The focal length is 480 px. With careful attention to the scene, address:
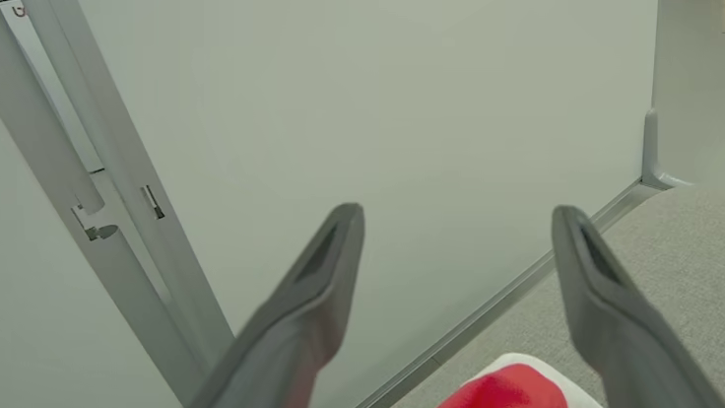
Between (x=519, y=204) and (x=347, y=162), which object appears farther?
(x=519, y=204)

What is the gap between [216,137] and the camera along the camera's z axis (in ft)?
1.633

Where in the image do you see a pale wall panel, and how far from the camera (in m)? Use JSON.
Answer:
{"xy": [354, 55], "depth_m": 0.549}

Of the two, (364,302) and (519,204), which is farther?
(519,204)

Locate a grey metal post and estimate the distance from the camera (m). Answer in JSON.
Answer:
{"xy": [58, 149], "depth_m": 0.441}

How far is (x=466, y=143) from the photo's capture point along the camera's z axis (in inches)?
27.01

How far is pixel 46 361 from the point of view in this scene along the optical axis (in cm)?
48.5

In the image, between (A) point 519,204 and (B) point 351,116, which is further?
(A) point 519,204

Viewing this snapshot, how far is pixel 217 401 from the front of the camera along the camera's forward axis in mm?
67

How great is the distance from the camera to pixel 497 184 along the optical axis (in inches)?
29.52

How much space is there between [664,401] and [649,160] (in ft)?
3.643

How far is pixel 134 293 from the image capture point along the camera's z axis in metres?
0.510

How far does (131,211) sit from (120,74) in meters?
0.124

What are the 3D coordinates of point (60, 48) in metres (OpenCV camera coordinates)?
(-0.240, -0.125, 0.420)

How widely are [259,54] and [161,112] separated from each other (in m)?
0.107

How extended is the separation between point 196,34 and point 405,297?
17.18 inches

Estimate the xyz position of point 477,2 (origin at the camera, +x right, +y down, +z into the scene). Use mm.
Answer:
(153, -270, 621)

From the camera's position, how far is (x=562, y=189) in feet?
2.816

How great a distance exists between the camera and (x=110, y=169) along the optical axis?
0.463 m
